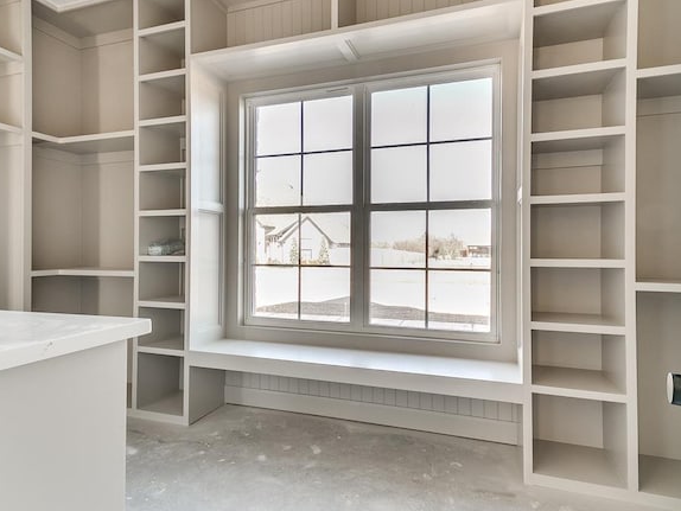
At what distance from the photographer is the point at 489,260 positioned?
2450 millimetres

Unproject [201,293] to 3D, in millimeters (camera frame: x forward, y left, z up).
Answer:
(2733, 940, -254)

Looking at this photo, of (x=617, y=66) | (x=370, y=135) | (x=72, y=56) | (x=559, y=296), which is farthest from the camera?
(x=72, y=56)

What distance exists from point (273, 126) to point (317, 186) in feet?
1.96

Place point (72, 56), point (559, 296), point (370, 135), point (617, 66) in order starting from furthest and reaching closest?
point (72, 56)
point (370, 135)
point (559, 296)
point (617, 66)

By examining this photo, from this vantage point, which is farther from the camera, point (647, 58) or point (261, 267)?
point (261, 267)

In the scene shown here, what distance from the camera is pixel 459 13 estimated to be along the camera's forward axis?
202cm

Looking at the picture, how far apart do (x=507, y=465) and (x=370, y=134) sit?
6.96ft

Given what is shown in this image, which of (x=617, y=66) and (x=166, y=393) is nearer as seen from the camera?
(x=617, y=66)

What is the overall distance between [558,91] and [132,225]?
3.09 metres

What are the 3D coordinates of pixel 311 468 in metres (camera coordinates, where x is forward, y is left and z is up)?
(2.10, 0.15, -1.10)

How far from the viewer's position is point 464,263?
2.50 meters

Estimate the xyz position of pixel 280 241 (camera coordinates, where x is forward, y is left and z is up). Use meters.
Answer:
(2.96, 0.44, 0.11)

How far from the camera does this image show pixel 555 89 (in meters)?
2.06

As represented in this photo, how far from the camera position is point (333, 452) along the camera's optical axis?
2.27m

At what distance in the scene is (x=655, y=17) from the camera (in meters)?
2.01

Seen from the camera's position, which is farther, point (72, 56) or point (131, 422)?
point (72, 56)

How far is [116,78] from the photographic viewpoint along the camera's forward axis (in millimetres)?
3222

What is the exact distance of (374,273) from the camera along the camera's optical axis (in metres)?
2.70

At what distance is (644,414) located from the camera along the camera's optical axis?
2072 mm

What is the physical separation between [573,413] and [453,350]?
0.72 meters

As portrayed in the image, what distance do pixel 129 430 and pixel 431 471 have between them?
1.84 metres

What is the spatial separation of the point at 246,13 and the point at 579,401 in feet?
10.9
